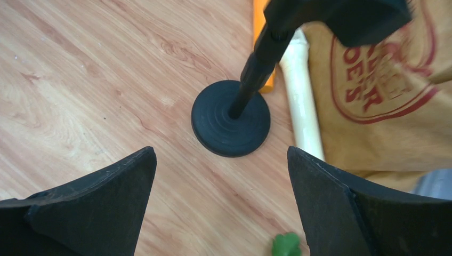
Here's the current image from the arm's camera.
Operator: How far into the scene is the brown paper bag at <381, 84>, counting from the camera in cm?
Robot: 21.1 cm.
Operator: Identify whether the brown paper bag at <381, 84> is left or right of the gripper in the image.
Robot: Right.
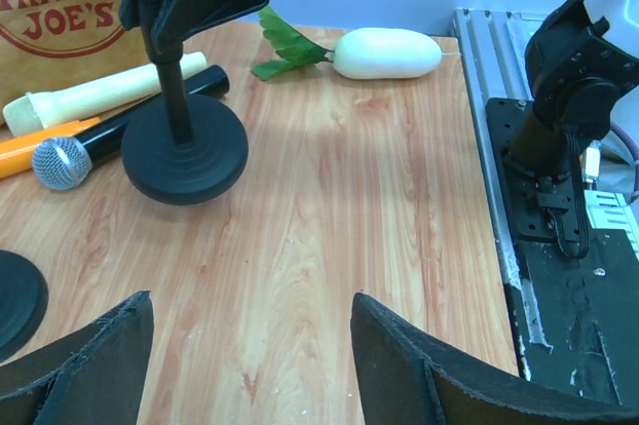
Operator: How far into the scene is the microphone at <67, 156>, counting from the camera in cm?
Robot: 41.1 cm.
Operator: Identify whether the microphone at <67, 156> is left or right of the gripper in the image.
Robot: Left.
